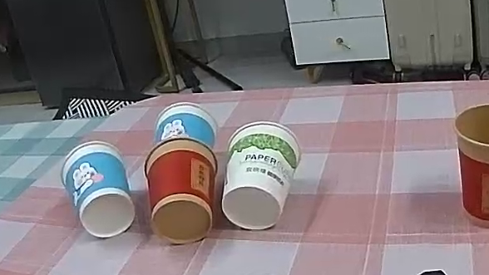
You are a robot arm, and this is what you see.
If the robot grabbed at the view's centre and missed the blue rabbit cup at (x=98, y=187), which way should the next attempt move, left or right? left
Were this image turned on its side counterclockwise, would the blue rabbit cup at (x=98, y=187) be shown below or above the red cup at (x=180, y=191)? below
